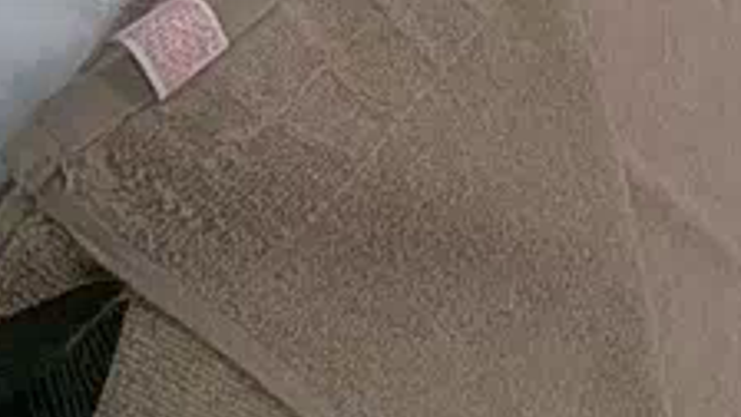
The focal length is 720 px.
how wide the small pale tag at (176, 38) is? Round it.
around 3 cm
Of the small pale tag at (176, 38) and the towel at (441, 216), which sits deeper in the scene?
the towel
